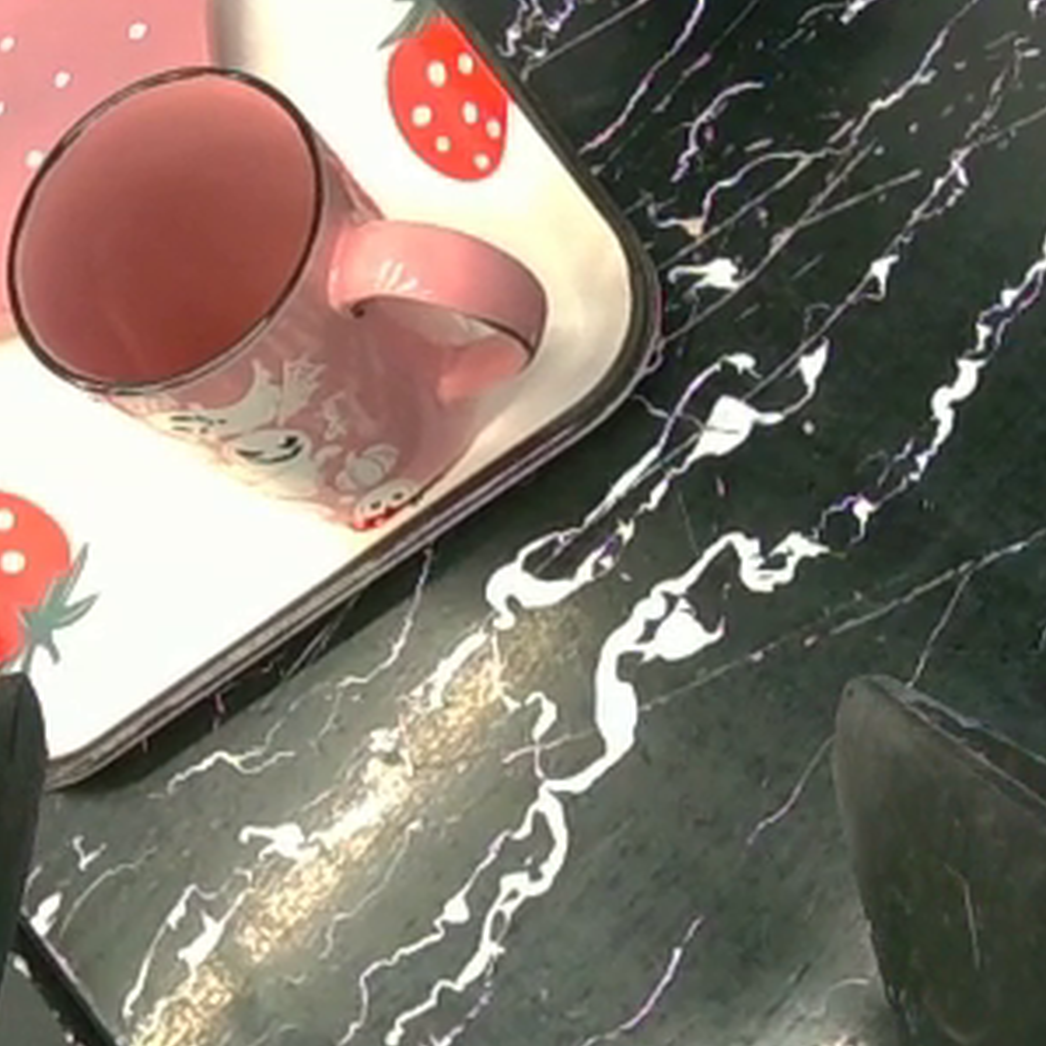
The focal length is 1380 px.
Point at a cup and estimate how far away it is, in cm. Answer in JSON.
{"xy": [208, 271], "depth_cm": 37.6}
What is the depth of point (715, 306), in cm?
40.4
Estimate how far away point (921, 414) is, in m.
0.373
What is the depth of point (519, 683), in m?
0.392
